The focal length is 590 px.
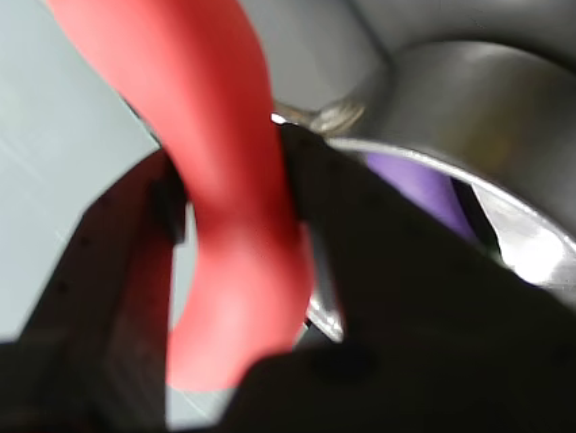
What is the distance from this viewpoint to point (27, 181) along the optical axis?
46.5 cm

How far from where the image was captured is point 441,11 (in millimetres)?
257

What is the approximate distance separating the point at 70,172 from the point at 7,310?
0.449ft

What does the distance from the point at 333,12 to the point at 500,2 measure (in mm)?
99

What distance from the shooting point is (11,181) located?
0.46 metres

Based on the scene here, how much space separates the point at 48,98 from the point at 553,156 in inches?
16.72

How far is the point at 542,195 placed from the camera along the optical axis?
0.18 meters

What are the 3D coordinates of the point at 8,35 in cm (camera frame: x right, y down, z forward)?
(-24.6, -15.6, 44.3)

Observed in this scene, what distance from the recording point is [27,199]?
1.528ft

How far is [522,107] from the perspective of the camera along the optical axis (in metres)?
0.20

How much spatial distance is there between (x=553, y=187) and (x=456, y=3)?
112 mm

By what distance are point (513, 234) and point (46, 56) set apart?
40.6 centimetres

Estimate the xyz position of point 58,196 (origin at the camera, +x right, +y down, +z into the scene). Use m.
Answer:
(-0.203, -0.016, 0.485)

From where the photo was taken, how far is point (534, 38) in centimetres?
23.5

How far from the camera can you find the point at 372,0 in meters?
0.28

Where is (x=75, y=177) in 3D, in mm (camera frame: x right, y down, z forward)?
(-190, -33, 494)

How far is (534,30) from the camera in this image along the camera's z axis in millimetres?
231
